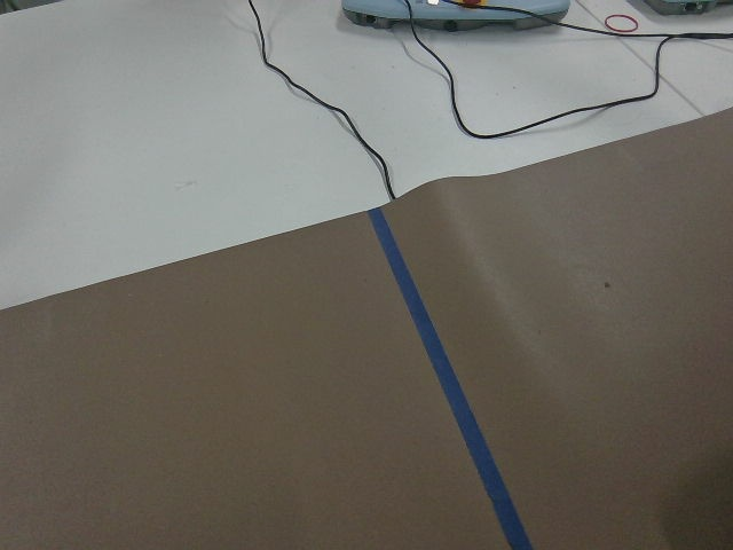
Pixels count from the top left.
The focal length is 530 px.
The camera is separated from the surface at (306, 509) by 0.277 m.
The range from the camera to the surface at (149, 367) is 0.331 m.
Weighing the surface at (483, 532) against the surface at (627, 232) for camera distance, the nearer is the surface at (483, 532).
